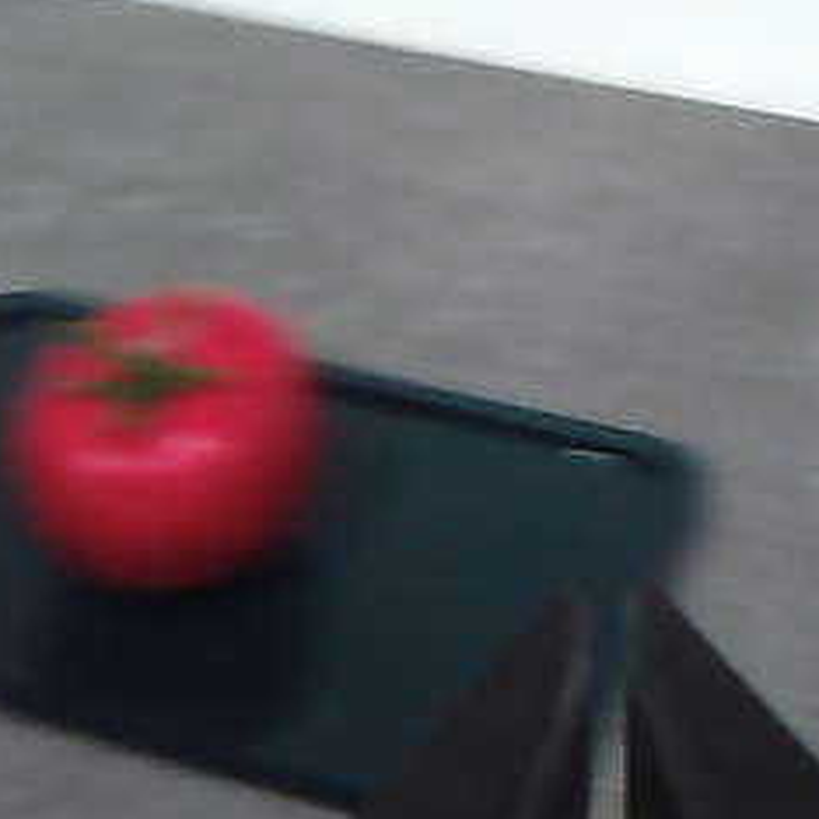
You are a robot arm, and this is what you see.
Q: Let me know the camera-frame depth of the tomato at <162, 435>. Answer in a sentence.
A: From the lens, the tomato at <162, 435> is about 0.407 m away.
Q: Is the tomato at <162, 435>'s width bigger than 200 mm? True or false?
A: false
